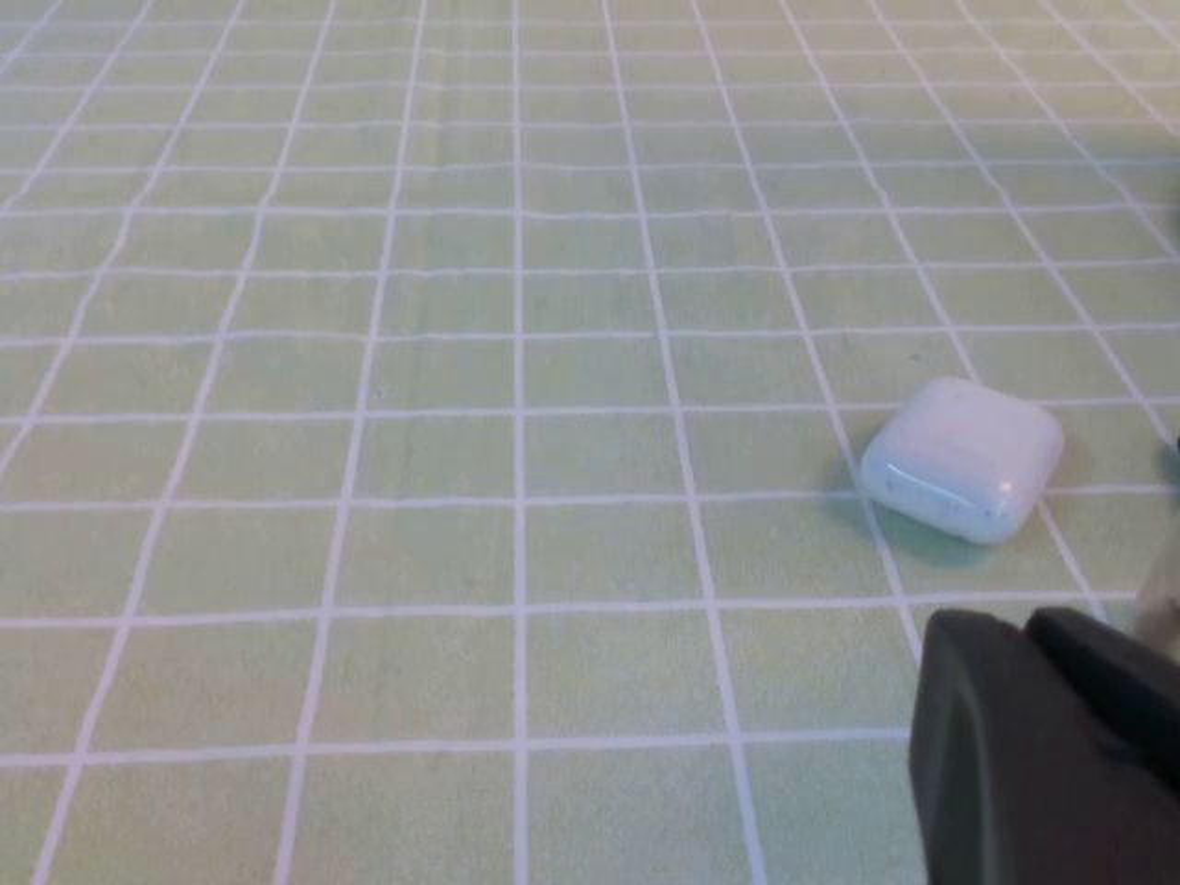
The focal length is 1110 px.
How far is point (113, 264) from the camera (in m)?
0.40
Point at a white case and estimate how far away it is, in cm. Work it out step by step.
Location: (968, 452)
Edge pixels: (888, 425), (1042, 491)
Span in pixels = √((1042 − 888)² + (491 − 425)²) = 168 px
True span ≈ 4.2 cm
Distance from the camera = focal length × true span / span in pixels = 1110 × 4.2 / 168 = 27.8 cm
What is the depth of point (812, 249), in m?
0.41
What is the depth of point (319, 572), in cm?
28.8
